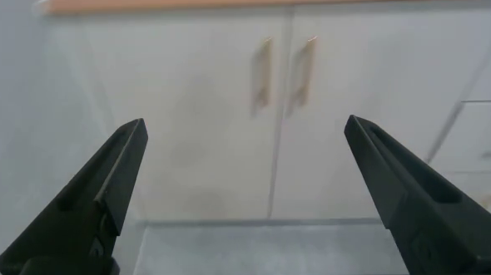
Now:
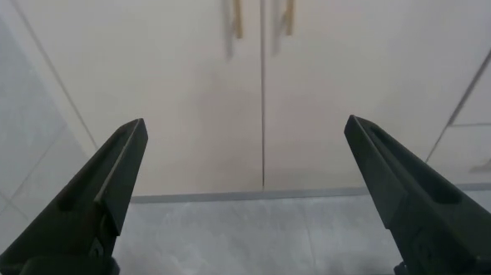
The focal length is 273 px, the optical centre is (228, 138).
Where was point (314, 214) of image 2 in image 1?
[310, 240]
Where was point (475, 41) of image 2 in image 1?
[437, 113]
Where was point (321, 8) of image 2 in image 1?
[326, 88]
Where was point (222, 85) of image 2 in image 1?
[245, 137]
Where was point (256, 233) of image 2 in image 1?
[261, 256]
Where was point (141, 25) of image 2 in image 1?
[188, 92]
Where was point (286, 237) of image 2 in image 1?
[287, 259]
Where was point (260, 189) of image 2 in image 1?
[265, 217]
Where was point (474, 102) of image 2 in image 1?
[439, 155]
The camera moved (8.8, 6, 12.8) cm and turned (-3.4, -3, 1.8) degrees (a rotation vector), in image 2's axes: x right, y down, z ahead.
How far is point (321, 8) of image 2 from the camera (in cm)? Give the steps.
In image 1: (326, 88)
Lens distortion: small
Corrected for the turn = (326, 88) rotated by (3.4, 3, -1.8) degrees = (342, 66)
Parallax in y = 66 − 8 = 58 px
Pixels from centre = 66 − 138 = -72 px
Depth = (focal length × move down − pixels from centre × move ahead) / parallax = (273 × 6 − (-72) × 12.8) / 58 = (1638 − (-921.6)) / 58 = 2559.6 / 58 = 44.1 cm
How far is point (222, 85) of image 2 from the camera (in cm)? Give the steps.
In image 1: (245, 137)
Lens distortion: small
Corrected for the turn = (245, 137) rotated by (3.4, 3, -1.8) degrees = (259, 120)
Parallax in x = 259 − 222 = 37 px
Pixels from centre = 259 − 228 = 31 px
Depth = (focal length × move right − pixels from centre × move ahead) / parallax = (273 × 8.8 − 31 × 12.8) / 37 = (2402.4 − 396.8) / 37 = 2005.6 / 37 = 54.2 cm
